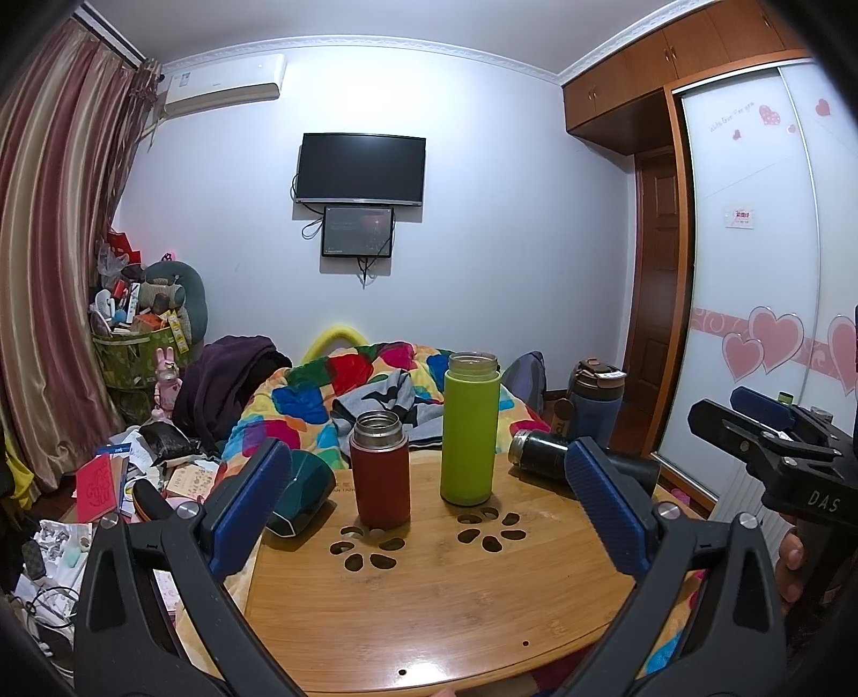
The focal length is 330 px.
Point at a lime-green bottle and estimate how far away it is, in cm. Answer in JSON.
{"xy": [472, 380], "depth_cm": 33.7}
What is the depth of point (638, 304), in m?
2.203
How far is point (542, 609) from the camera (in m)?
0.206
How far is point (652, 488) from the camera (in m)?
0.296
